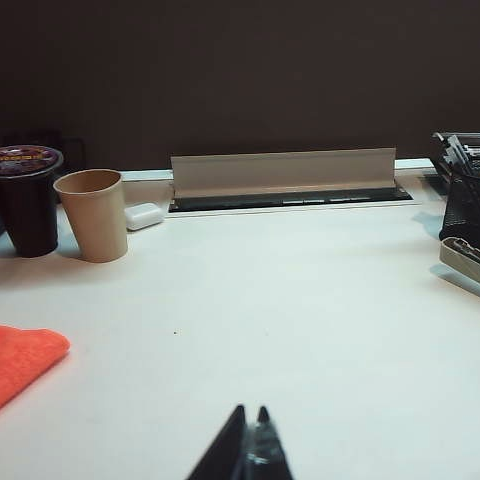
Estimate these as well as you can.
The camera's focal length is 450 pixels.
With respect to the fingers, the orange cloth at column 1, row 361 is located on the left.
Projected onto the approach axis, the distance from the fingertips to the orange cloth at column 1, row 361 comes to 0.205 m.
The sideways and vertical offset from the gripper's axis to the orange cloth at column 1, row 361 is 0.227 m to the left and 0.181 m down.
